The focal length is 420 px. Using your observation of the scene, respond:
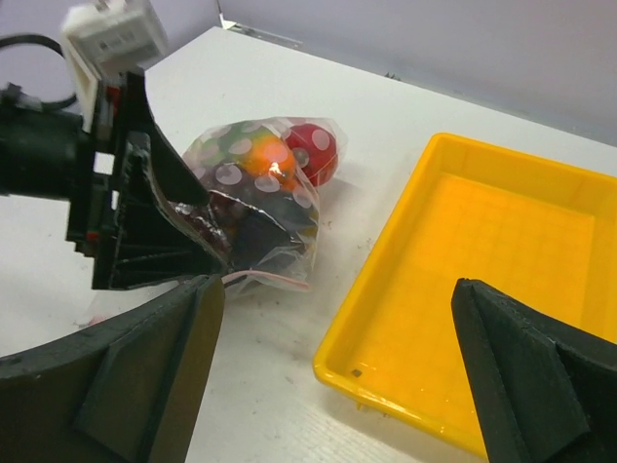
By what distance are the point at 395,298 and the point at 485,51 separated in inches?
17.91

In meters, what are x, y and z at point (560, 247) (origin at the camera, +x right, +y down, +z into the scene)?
(0.314, 0.019, 0.498)

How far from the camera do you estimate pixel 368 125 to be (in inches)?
26.92

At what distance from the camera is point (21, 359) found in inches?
3.09

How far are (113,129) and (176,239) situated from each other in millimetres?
77

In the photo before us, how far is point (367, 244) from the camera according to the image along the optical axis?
53.4 cm

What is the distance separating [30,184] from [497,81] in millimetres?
683

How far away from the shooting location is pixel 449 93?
75.4cm

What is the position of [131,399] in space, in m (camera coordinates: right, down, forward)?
(-0.036, 0.034, 0.089)

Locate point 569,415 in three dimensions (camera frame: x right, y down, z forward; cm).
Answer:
(4.6, 3.2, 7.0)

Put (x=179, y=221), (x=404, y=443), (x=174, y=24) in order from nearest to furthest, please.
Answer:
(x=179, y=221) → (x=404, y=443) → (x=174, y=24)

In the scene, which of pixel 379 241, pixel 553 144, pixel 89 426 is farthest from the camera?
pixel 553 144

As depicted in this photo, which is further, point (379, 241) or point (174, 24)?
point (174, 24)

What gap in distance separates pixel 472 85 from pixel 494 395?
72.6 centimetres

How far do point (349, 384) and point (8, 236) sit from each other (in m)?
0.52

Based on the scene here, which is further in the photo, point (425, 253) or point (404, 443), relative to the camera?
point (425, 253)

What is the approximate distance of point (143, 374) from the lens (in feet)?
0.31

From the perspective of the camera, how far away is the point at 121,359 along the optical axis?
8.5 cm

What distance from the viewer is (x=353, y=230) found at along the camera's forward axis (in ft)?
1.81

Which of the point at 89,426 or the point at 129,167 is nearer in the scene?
the point at 89,426

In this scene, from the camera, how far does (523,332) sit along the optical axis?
8.8 cm

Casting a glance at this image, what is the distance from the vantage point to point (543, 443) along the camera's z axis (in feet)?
0.26

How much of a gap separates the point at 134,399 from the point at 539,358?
3.27 inches
